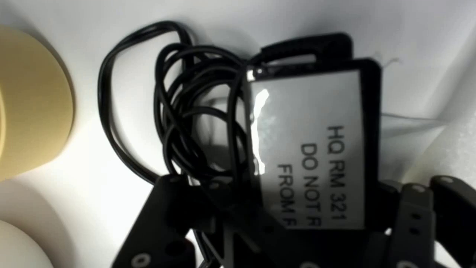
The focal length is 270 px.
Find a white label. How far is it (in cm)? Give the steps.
Location: (306, 109)
Opposite edges: (253, 154), (363, 149)
Size in pixels = √((363 - 253)² + (154 - 149)²) = 110 px
Physical size ≈ 4.4 cm
Depth = focal length × physical size / size in pixels = 270 × 4.4 / 110 = 10.8 cm
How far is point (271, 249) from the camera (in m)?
0.077
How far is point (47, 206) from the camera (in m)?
0.199
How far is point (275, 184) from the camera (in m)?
0.117
